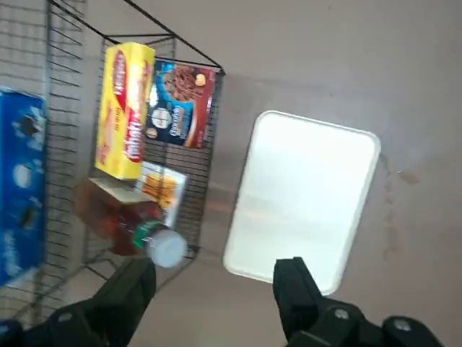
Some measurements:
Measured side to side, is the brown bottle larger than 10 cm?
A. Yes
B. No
B.
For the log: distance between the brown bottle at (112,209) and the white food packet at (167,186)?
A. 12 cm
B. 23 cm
B.
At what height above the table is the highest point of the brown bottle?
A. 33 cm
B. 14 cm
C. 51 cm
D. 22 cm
A.
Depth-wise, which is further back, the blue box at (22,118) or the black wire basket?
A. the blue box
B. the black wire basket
B.
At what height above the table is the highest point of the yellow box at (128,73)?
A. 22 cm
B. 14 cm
A.
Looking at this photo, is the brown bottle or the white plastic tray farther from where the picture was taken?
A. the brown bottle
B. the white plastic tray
B.
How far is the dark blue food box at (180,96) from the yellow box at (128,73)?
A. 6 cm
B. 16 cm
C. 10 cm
B.
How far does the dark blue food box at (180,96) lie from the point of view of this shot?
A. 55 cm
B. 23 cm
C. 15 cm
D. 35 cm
A.
